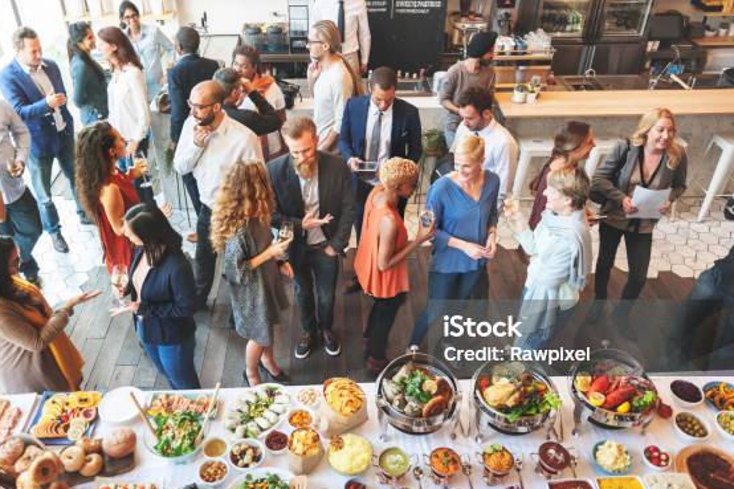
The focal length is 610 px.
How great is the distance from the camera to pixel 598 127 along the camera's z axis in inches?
216

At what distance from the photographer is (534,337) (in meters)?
3.36

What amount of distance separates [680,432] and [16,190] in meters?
4.06

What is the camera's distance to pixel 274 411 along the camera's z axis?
2.57 m

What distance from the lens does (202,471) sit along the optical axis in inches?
92.1

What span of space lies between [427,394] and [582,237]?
1177mm

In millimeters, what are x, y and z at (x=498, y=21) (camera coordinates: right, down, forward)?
(1512, -2556, 7034)

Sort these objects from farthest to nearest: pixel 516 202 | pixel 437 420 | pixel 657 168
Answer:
pixel 657 168
pixel 516 202
pixel 437 420

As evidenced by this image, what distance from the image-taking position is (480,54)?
4.60 metres

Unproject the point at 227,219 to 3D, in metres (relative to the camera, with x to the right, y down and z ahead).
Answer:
(-0.67, -0.12, 2.91)

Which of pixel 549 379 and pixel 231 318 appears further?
pixel 231 318

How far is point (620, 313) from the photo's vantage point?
4.26 metres

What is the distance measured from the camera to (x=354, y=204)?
356 centimetres

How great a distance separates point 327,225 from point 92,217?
4.30 feet

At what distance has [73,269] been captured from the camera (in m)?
4.70

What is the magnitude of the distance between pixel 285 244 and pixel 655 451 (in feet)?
6.02

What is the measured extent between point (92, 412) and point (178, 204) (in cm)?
307

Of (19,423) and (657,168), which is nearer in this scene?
(19,423)

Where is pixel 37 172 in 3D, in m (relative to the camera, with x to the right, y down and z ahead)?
(-2.55, -0.55, 4.66)

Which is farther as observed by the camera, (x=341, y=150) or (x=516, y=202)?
(x=341, y=150)

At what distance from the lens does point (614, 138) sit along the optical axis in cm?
550

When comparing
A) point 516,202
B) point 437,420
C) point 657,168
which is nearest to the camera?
point 437,420

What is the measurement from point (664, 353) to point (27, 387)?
145 inches
